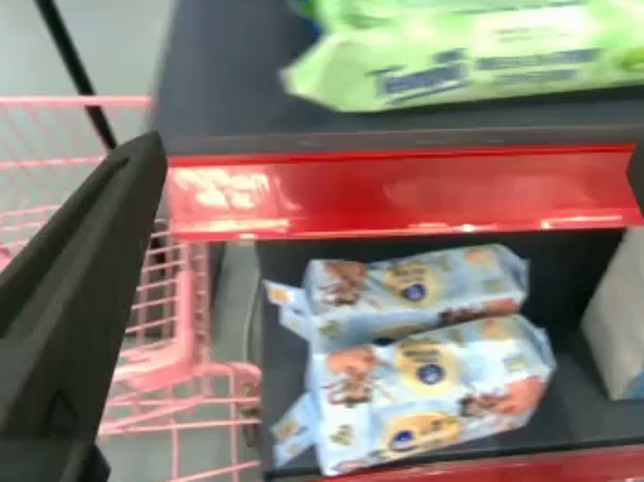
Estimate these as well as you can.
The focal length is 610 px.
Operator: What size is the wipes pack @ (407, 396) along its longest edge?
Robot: Looks like 10.6 in.
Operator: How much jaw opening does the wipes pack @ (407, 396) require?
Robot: Looks like 3.9 in.
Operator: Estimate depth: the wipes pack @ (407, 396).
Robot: About 20.2 in.
